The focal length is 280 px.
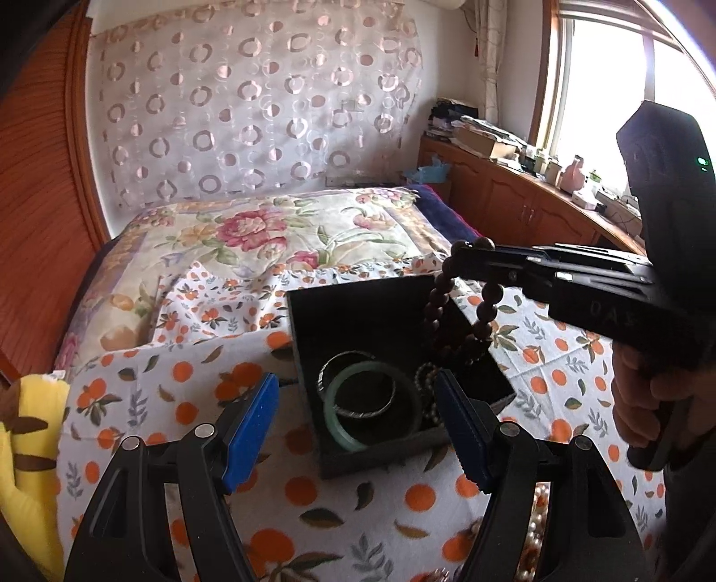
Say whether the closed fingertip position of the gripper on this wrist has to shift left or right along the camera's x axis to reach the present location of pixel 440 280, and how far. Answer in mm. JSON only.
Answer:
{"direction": "right", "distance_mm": 50}

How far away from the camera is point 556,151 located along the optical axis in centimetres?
131.6

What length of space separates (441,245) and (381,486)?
2.946ft

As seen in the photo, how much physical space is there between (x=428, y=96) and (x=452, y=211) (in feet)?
4.197

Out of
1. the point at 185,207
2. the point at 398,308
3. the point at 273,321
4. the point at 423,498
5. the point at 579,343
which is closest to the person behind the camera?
the point at 423,498

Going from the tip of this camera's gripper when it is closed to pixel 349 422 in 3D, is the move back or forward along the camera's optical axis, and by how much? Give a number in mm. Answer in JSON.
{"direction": "forward", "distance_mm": 51}

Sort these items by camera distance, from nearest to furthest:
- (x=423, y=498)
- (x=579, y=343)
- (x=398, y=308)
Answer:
(x=423, y=498)
(x=398, y=308)
(x=579, y=343)

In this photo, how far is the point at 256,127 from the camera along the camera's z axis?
1450mm

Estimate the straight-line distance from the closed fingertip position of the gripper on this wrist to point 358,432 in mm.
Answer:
71

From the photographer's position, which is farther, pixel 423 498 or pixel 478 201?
pixel 478 201

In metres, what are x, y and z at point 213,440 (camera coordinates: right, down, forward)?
(-0.044, 0.041, 0.068)

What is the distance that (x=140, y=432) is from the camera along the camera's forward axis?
0.498 feet

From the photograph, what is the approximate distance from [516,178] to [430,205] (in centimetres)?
58.2

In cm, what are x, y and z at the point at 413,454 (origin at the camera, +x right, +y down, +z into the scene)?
(3.7, 10.0, 16.2)

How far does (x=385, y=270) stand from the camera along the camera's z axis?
78.4cm

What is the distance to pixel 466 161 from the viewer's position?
4.991 feet

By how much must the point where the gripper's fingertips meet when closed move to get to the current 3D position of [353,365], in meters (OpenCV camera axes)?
(-0.003, 0.010, 0.069)

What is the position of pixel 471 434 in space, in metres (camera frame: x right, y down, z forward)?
(0.035, 0.040, 0.073)

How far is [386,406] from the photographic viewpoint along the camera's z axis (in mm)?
188

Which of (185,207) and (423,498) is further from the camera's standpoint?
(185,207)

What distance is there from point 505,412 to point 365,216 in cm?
96.9

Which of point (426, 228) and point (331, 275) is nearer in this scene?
point (331, 275)

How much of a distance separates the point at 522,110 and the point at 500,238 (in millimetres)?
1019

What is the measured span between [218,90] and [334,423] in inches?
76.47

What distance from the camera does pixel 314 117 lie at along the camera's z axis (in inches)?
60.56

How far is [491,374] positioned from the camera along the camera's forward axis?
16.9 centimetres

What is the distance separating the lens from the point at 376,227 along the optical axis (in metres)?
0.986
